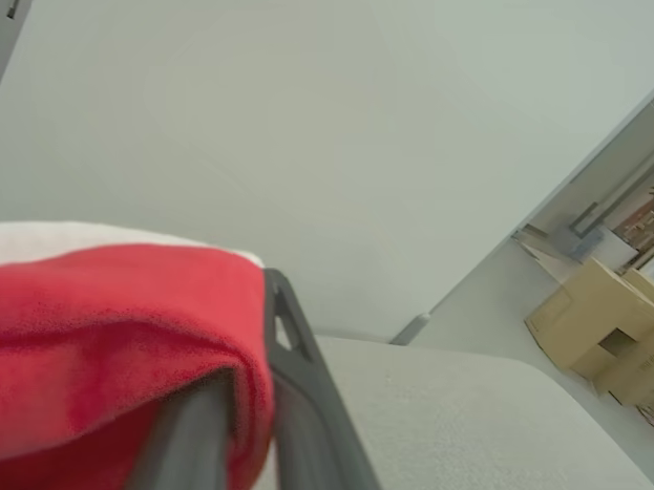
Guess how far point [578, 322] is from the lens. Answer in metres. Looks like 2.276 m.
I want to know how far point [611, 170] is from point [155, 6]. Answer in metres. They're about 4.321 m apart.
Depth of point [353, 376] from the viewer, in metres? 0.535 m or so.
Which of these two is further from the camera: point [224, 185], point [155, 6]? Point [224, 185] is deeper.
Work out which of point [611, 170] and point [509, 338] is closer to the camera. Point [509, 338].
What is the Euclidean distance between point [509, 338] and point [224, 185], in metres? Around 1.802 m.
